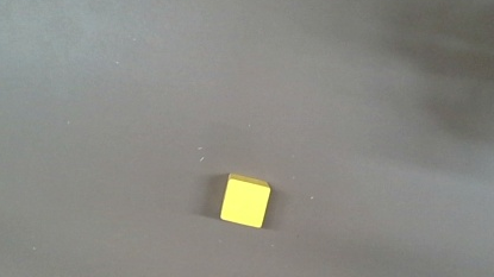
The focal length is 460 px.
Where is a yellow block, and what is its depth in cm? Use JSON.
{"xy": [247, 194], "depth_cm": 53.7}
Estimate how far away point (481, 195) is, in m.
0.59
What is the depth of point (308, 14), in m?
0.55
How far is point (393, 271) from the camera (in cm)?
60.1
